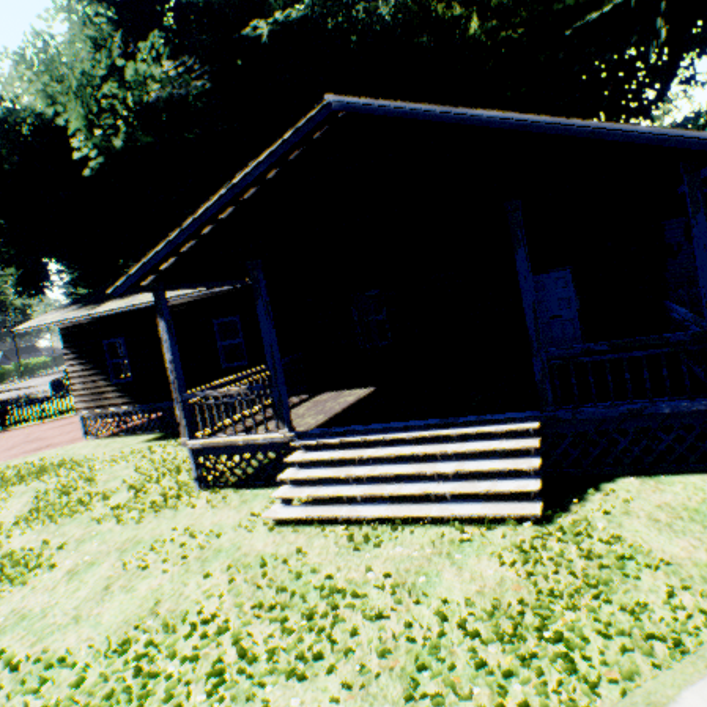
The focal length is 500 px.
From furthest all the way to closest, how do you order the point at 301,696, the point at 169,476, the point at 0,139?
the point at 0,139, the point at 169,476, the point at 301,696

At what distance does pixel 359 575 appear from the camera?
659cm

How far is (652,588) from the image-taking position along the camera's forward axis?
5052 millimetres

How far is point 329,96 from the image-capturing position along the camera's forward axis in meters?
7.89

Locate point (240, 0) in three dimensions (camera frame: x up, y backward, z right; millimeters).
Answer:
(14512, -20059, -4594)

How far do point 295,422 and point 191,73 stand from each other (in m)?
15.7

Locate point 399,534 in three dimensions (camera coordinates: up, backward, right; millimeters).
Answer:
(-2554, -7400, 693)

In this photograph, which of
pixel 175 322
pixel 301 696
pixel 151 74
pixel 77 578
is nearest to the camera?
pixel 301 696

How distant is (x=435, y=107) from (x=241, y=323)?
10661mm

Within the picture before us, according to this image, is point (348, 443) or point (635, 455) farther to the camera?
point (348, 443)

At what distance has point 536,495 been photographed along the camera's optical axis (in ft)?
23.9

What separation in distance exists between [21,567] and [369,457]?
5.94 metres

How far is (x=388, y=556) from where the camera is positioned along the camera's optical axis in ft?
22.6

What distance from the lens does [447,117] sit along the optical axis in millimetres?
7234

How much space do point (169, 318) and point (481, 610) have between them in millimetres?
8463

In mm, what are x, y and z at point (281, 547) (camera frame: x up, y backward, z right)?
(-2830, -7865, -1020)

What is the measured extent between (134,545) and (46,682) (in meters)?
3.26

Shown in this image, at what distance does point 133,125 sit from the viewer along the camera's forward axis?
57.0 feet

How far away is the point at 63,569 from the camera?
29.2ft

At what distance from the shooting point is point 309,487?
29.5 ft

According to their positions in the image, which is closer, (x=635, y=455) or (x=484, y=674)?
(x=484, y=674)

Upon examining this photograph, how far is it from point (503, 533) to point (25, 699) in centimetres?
540

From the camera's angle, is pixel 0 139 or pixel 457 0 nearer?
pixel 457 0
